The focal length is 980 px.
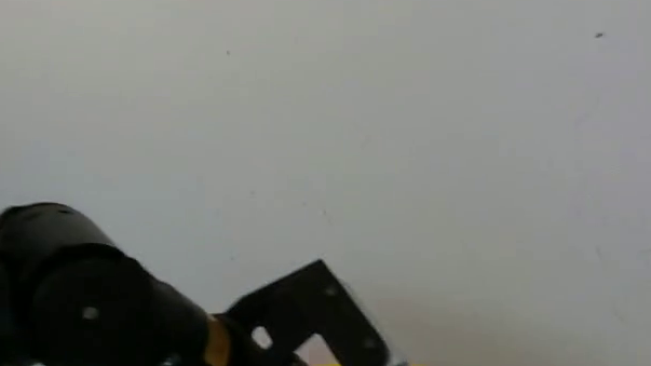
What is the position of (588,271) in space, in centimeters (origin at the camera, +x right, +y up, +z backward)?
(17.5, -5.9, -64.6)

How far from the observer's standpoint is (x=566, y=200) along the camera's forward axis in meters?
0.625

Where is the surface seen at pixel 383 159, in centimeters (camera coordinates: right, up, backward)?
(4.1, 1.6, -68.2)

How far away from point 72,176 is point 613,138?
483 mm

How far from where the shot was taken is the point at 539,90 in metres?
0.595

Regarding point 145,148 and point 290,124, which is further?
point 145,148

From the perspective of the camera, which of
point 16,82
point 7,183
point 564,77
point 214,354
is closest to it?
point 214,354

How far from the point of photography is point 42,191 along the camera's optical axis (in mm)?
901

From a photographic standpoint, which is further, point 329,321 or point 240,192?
point 240,192

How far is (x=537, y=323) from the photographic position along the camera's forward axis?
0.694 m

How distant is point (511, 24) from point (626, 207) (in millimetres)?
136

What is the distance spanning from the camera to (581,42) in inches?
22.26

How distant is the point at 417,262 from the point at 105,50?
0.288m

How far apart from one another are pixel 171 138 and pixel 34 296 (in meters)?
0.366

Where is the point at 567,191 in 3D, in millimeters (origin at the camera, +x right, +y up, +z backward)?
(154, -6, -622)

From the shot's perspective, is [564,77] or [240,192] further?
[240,192]

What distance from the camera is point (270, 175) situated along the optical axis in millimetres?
745

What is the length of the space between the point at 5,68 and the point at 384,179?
35.0 cm

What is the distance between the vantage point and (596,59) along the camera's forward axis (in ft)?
1.858

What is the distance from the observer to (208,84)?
726 mm

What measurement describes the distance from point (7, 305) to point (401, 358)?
215mm

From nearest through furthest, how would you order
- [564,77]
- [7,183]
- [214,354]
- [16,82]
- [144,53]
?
[214,354] < [564,77] < [144,53] < [16,82] < [7,183]

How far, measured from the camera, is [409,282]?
28.87 inches
